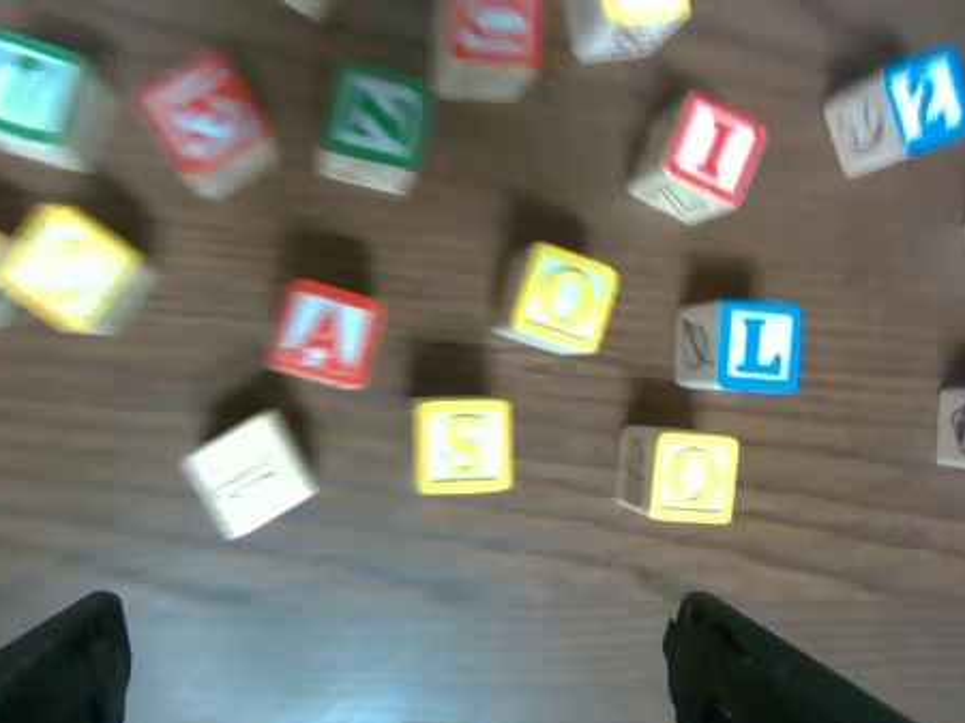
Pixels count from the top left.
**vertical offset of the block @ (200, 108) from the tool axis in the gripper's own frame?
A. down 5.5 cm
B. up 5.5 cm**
B

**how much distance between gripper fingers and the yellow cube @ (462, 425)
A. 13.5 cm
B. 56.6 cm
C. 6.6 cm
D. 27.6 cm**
A

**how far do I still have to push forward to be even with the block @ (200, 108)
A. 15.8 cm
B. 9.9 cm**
A

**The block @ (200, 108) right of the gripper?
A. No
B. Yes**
A

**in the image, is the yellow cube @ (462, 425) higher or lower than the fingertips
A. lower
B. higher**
B

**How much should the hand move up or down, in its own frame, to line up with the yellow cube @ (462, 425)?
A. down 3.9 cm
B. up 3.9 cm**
A

